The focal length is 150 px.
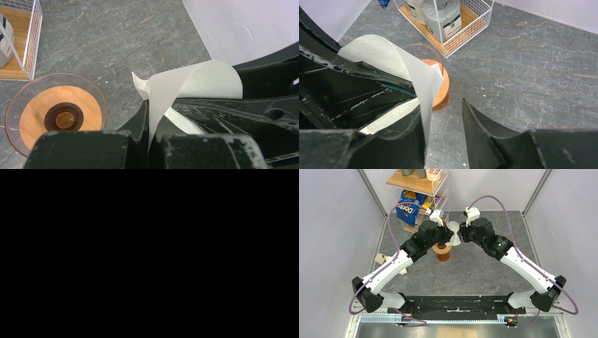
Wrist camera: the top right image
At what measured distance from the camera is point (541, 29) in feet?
1.691

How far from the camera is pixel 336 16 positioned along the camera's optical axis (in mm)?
612

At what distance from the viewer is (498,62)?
0.496m

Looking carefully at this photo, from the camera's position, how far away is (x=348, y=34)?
0.606 m

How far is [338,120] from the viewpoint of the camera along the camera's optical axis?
0.119 m

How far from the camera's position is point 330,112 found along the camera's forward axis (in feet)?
0.371

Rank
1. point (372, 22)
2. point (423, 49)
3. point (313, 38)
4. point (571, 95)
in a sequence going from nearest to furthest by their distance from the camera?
point (313, 38) < point (423, 49) < point (571, 95) < point (372, 22)

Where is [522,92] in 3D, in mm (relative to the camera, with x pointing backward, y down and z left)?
(-457, 22, -225)

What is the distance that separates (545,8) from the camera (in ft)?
1.659

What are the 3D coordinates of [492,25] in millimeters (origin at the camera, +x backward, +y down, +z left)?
(-543, -215, -161)

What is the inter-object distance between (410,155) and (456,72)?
43.9cm

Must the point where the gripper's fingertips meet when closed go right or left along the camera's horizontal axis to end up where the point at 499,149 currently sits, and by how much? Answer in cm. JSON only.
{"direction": "right", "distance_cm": 1.9}

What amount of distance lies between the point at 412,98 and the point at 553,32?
22.06 inches

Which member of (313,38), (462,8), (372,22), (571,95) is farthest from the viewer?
(372,22)

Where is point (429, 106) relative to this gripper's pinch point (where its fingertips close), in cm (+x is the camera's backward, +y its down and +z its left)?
(1.3, 0.2, 1.5)

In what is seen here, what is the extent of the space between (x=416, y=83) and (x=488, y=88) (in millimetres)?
375

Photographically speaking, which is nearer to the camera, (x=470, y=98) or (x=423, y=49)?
(x=423, y=49)

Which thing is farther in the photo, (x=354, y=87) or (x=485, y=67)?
(x=485, y=67)

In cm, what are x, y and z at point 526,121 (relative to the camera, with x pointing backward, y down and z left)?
(-43.1, 10.3, -22.2)

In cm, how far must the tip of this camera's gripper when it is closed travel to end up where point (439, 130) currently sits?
32.4

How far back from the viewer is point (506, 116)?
44.1 cm

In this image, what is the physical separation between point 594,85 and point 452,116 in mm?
426

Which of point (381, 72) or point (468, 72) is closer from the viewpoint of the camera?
point (381, 72)

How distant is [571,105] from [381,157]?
53.5cm

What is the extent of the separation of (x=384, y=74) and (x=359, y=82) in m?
0.021

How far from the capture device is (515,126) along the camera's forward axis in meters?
0.430

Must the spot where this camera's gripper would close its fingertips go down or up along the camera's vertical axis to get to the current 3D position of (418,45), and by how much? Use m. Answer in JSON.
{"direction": "up", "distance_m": 0.095}
